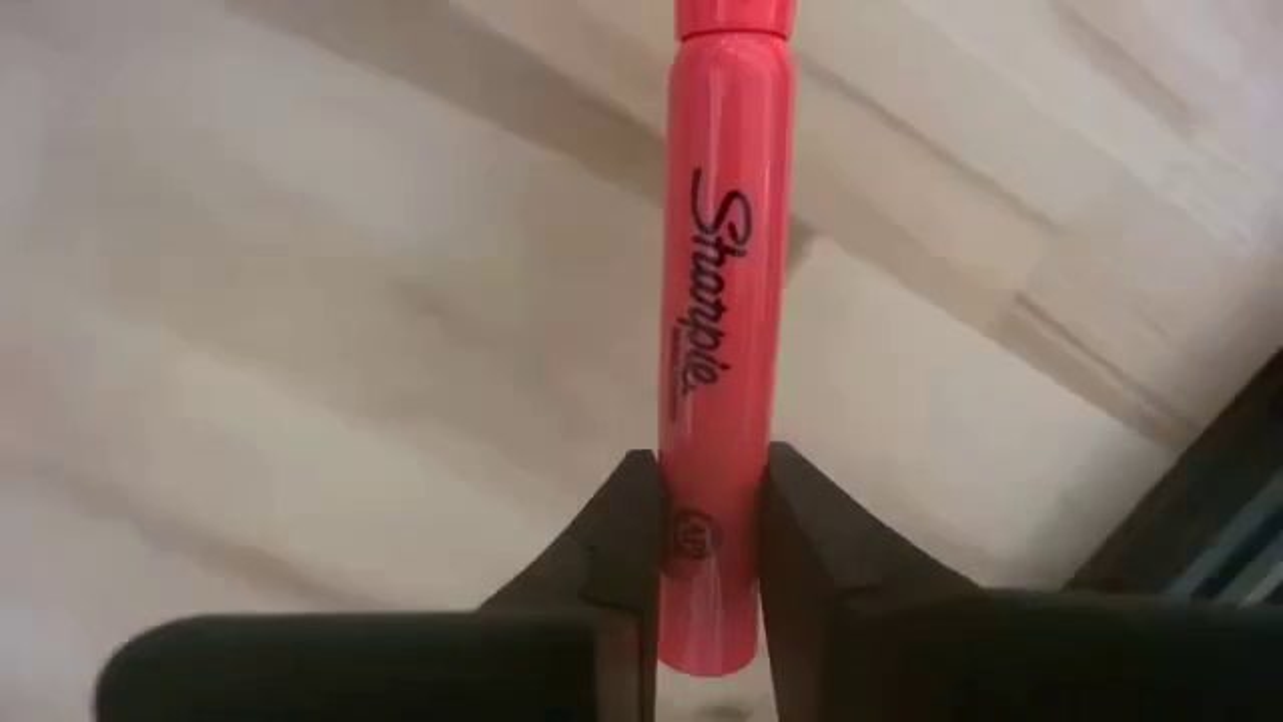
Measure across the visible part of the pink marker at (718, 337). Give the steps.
Actual span ≈ 1.6 cm
Opposite edges: (663, 336), (777, 339)
Span in the image = sqrt((777 - 663)^2 + (339 - 336)^2) = 114 px
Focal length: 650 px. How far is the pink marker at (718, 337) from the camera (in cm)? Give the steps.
Distance = focal length * actual span / span in the image = 650 * 1.6 / 114 = 9.1 cm
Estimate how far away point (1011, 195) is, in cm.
14.2
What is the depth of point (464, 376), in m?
0.150
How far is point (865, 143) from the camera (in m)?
0.138
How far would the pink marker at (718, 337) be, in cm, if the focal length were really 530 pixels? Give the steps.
Distance = focal length * actual span / span in the image = 530 * 1.6 / 114 = 7.4 cm
